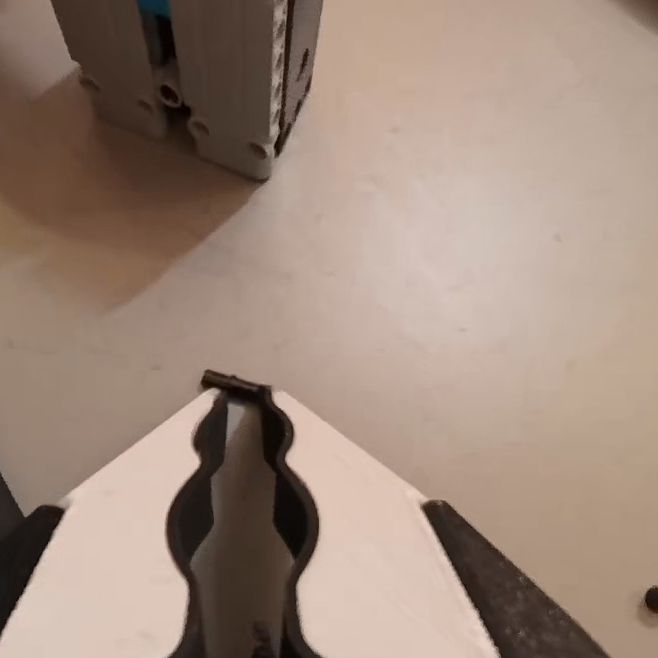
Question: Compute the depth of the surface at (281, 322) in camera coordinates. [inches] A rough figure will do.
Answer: I'd say 6 inches.

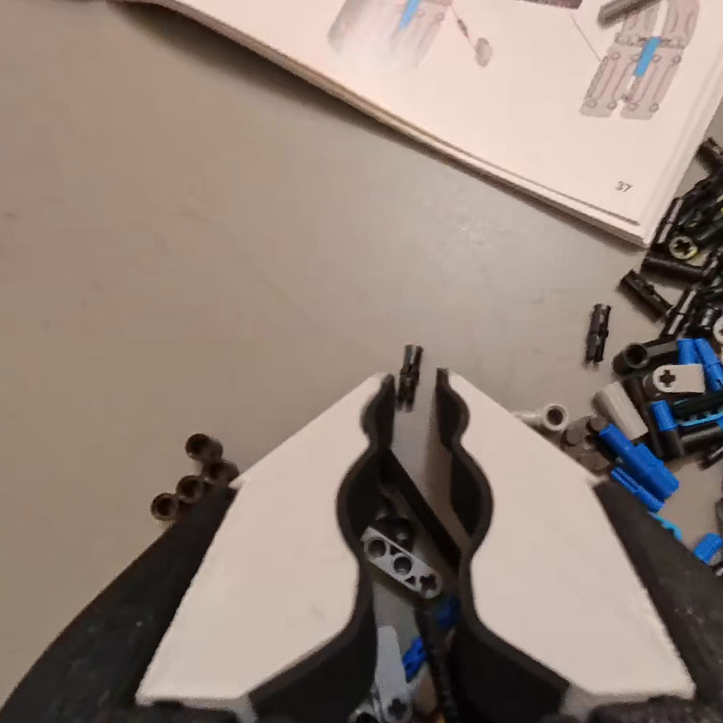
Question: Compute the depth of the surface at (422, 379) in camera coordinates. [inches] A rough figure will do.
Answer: I'd say 6 inches.

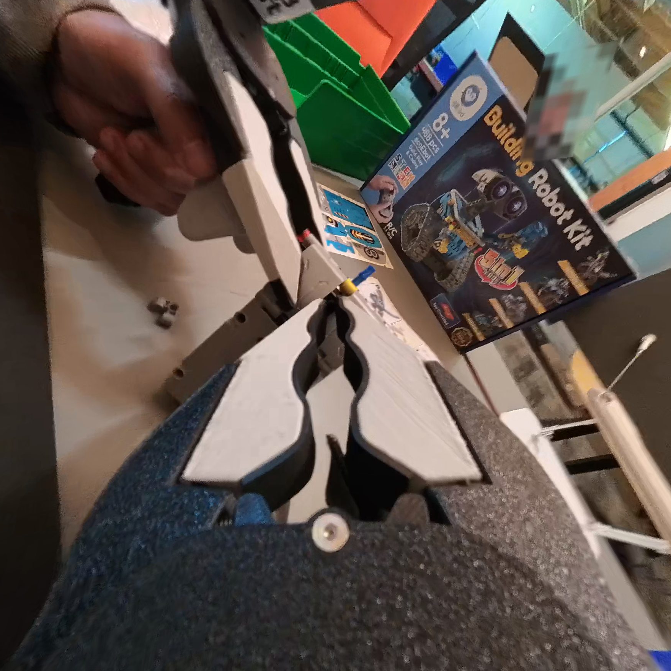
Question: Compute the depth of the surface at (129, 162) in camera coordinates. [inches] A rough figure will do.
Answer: I'd say 7 inches.

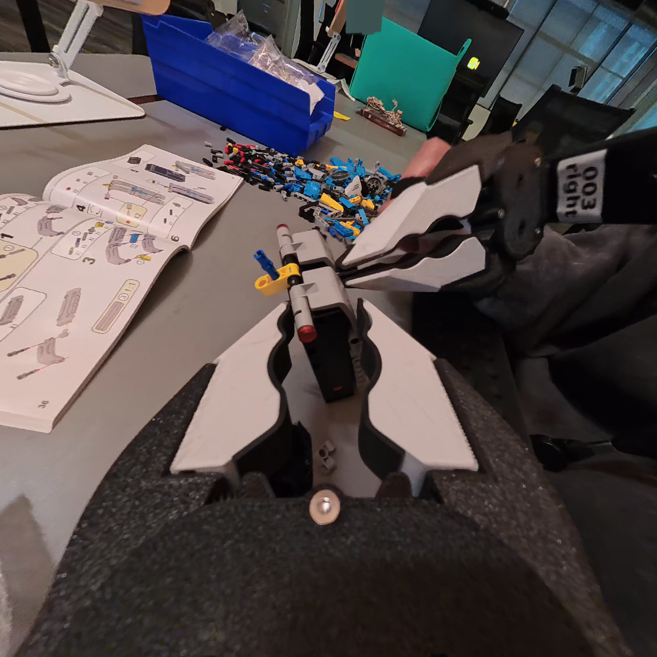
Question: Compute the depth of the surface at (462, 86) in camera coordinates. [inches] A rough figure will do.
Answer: I'd say 103 inches.

